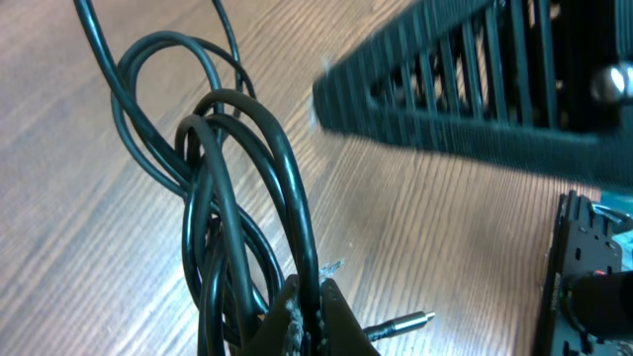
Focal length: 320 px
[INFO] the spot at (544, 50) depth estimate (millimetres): 68
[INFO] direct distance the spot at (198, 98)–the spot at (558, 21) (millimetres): 382
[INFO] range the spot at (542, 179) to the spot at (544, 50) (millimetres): 456
